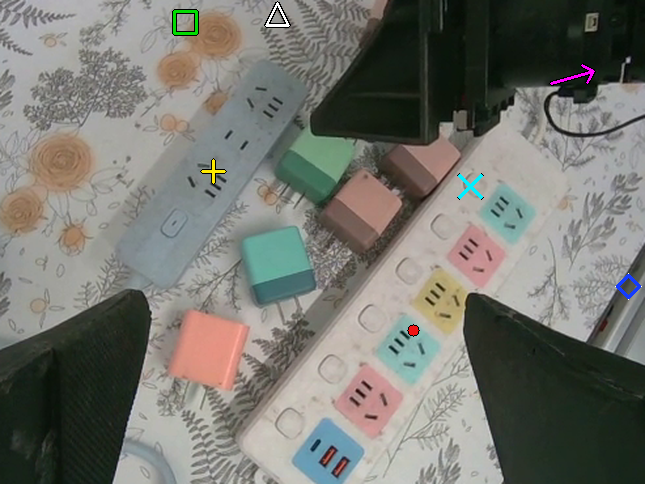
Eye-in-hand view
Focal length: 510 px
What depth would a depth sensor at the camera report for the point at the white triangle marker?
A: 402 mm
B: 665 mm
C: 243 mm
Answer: A
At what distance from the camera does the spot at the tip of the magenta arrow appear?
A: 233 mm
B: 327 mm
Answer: A
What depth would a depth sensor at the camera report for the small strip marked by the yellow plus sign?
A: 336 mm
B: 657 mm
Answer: A
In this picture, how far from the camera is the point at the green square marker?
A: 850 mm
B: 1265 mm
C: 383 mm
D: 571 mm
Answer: C
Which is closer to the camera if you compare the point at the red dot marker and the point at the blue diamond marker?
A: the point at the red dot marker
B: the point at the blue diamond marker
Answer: A
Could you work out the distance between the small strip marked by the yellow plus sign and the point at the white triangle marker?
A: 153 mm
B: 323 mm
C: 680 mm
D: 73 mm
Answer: A
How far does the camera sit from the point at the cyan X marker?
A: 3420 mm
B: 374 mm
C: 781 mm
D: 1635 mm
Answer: B
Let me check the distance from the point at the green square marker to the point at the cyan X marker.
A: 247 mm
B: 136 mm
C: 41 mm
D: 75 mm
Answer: A
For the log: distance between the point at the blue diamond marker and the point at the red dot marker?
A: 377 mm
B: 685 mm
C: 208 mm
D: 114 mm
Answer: C
